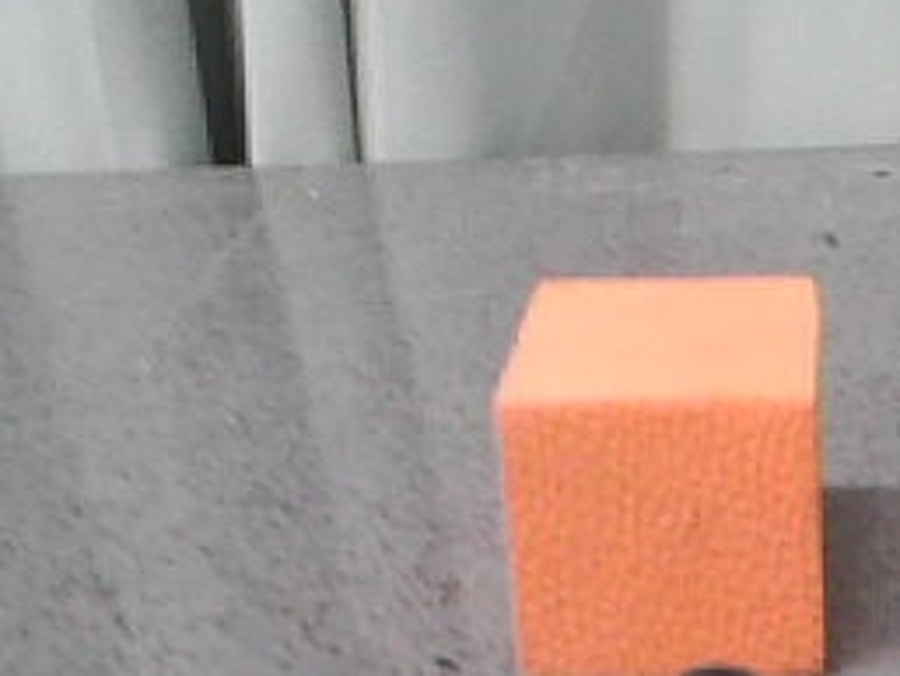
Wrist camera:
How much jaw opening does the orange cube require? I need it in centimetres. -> 5.8 centimeters.
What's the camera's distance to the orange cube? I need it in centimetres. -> 31.1 centimeters.
